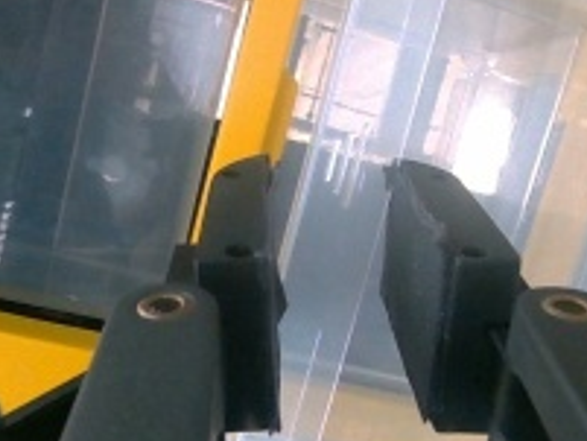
Measured from the camera, the closer of the surface at [430, 375] and the surface at [337, 1] is the surface at [430, 375].
From where the picture was taken, the surface at [299, 30] is about 16.4 cm away.
Measured from the camera, the closer of the surface at [246, 369] and the surface at [506, 150] is the surface at [246, 369].
From the lens, the surface at [544, 54] is about 14.7 cm away.
